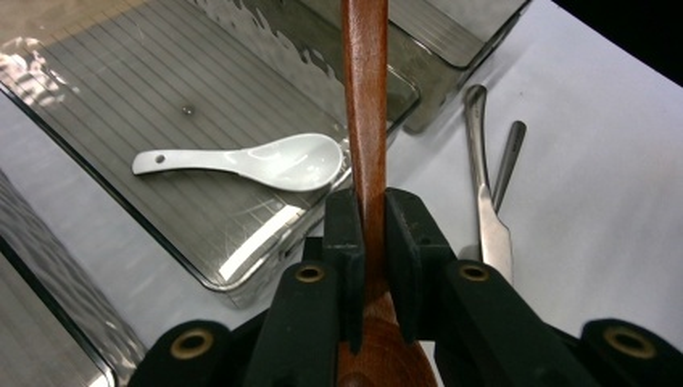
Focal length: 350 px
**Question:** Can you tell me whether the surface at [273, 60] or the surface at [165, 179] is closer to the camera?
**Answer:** The surface at [165, 179].

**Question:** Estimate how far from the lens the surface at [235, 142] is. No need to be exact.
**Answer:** About 249 millimeters.

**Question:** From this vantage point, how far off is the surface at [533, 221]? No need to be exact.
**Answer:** About 271 millimeters.

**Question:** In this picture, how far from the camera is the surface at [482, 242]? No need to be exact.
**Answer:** About 250 millimeters.

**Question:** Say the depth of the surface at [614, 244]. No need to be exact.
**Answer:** About 276 millimeters.

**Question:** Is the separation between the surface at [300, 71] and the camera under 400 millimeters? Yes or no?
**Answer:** Yes.

